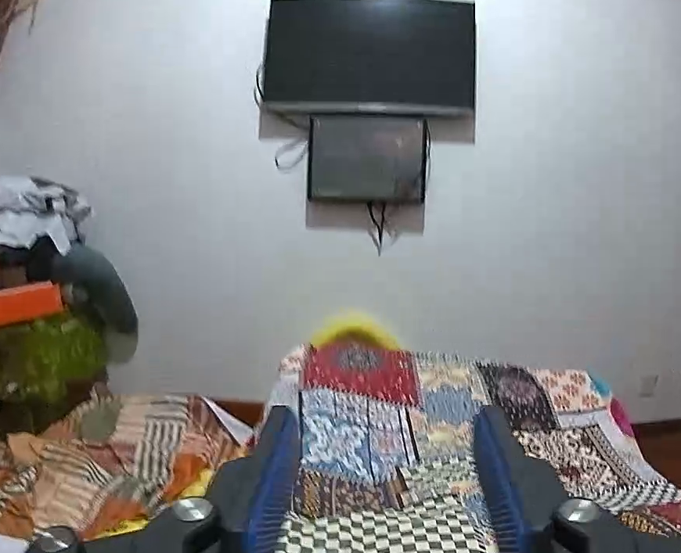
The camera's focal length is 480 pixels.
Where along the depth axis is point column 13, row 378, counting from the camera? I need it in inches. I'd estimate 54.0 in.
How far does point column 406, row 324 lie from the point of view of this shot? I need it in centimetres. Somewhere near 174.0 cm.
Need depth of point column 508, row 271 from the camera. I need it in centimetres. Looks like 167.7 cm.
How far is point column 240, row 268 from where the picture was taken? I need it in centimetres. Approximately 173.9 cm.
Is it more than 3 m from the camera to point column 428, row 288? Nope
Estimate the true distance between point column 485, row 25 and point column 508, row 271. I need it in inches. That's roughly 36.4 in.
